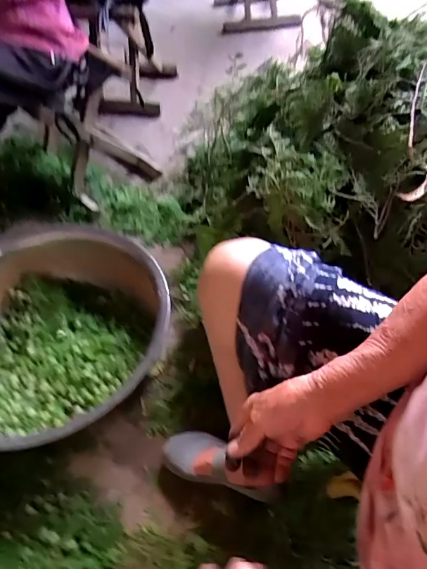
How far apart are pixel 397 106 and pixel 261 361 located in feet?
1.550

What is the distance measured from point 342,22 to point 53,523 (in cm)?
97.8

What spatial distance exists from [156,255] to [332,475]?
652 millimetres

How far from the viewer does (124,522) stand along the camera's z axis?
0.672 meters

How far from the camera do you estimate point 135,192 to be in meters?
1.124

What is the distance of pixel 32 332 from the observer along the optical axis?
0.900 m

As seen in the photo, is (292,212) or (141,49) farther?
(141,49)

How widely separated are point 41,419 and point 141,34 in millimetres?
996

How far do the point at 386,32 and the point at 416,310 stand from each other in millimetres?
618

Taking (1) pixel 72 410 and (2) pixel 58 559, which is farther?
(1) pixel 72 410

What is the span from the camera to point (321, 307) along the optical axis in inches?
16.22

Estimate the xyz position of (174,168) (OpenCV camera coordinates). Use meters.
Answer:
(-0.081, -0.277, 1.169)

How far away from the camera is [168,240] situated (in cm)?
104.6

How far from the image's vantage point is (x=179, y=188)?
1120 millimetres

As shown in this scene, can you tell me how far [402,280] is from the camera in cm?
62.8

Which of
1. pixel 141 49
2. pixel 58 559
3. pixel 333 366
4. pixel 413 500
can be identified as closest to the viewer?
pixel 413 500

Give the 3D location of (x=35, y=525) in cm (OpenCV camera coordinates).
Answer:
(-29.2, 41.1, 68.0)

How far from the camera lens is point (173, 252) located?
102.6 cm

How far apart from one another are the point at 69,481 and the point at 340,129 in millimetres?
761

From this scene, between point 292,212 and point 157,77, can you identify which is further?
point 157,77

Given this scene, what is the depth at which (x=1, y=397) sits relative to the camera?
787 mm

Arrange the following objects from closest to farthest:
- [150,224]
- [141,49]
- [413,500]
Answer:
[413,500], [150,224], [141,49]

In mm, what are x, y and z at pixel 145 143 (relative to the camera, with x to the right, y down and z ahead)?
(-169, -371, 1313)
